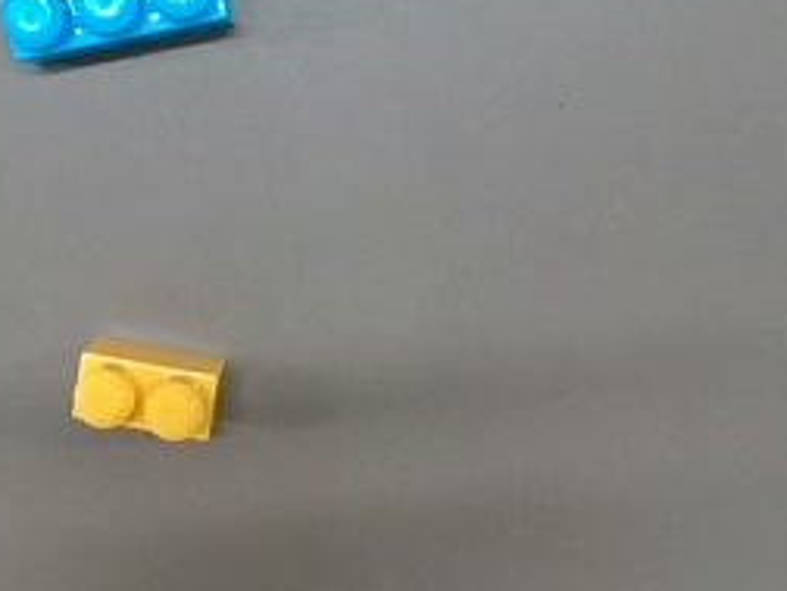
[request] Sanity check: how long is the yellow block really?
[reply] Approx. 6.1 centimeters
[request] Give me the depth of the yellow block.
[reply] Approx. 54.0 centimeters
